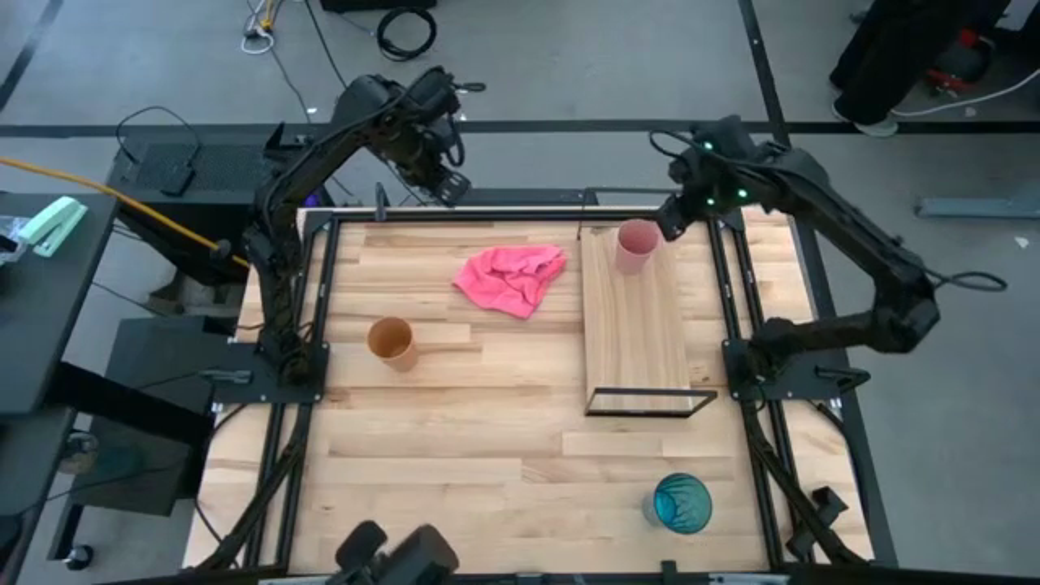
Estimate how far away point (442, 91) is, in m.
0.739
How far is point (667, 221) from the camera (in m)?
0.798
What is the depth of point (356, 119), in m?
0.668
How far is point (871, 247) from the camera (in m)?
0.639
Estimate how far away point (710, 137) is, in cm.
72.5
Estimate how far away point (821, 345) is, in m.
0.812
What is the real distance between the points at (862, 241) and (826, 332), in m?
0.195
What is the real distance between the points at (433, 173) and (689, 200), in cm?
41.3
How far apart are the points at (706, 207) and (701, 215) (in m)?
0.023
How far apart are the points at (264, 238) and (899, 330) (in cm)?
84.7
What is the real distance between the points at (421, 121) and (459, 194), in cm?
12.1
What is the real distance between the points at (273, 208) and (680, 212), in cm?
58.6
